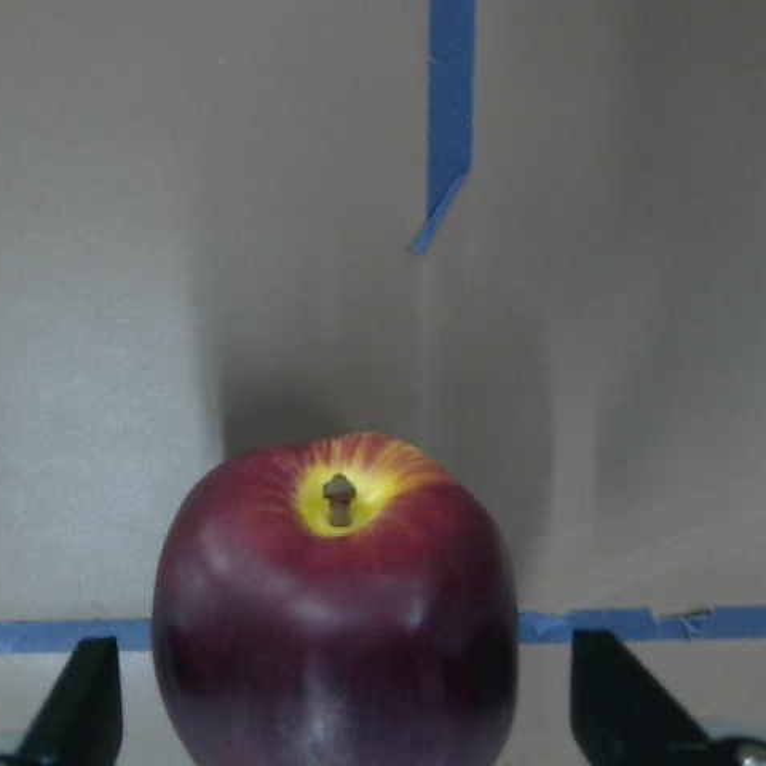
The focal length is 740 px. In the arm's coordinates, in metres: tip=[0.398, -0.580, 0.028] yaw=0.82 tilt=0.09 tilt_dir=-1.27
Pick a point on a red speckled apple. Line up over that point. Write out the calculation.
Red speckled apple: at (334, 621)
Where the gripper would land: (340, 650)
Gap right in the image ≈ -0.001 m
Gap up in the image ≈ 0.021 m
Image right, in the arm's axes = (cos(yaw), sin(yaw)) = (cos(0.82), sin(0.82)) = (0.682, 0.731)
Image up, in the arm's axes = (-sin(yaw), cos(yaw)) = (-0.731, 0.682)
Move = gap right × image right + gap up × image up = -0.001 × (0.682, 0.731) + 0.021 × (-0.731, 0.682) = (-0.016, 0.014) m
Goal = tip + move = (0.398, -0.580) + (-0.016, 0.014) = (0.382, -0.566) m
Distance to move = √((-0.016)² + 0.014²) = 0.021 m
Lined up already (within 0.02 m)? 0.021 ≥ 0.02, so no
